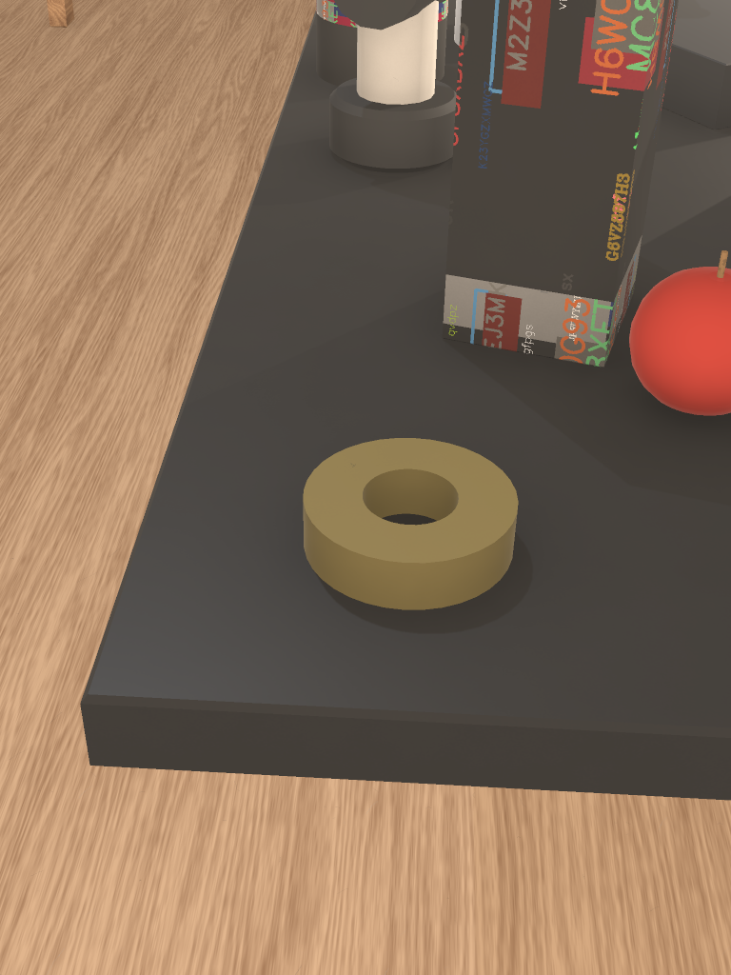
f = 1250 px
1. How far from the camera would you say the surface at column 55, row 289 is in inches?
87.8
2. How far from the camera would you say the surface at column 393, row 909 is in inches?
46.3
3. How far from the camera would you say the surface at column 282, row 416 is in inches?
19.3
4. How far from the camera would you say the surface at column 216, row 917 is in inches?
46.0
